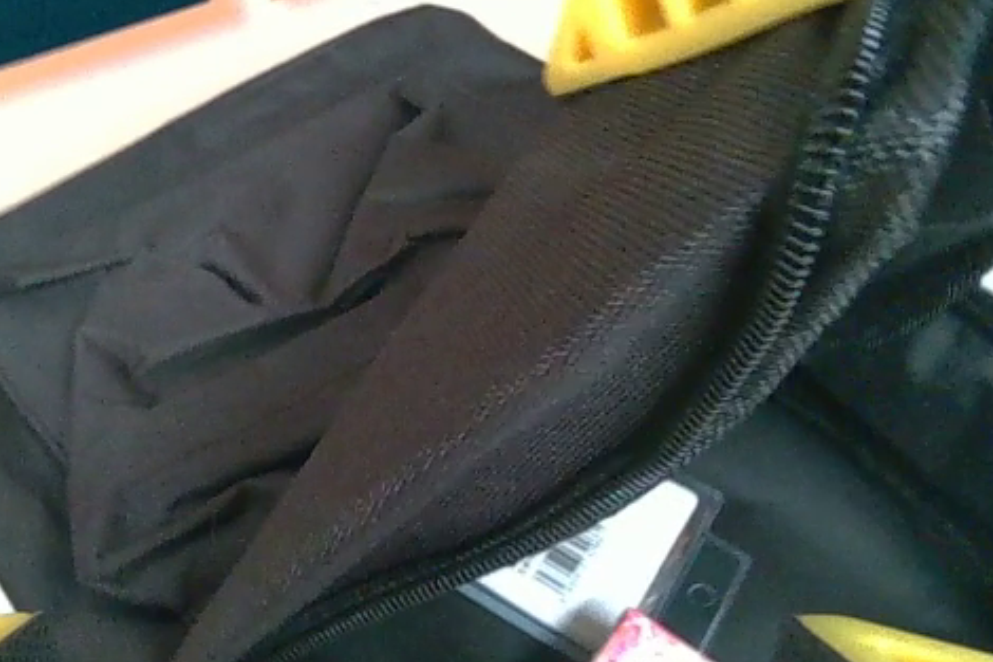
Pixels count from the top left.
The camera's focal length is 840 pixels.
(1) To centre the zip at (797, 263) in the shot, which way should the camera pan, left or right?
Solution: right
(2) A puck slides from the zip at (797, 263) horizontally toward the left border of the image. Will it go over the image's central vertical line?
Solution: yes
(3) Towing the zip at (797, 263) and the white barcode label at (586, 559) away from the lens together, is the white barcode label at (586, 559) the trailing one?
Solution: no
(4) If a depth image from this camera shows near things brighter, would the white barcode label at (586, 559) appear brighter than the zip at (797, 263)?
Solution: no
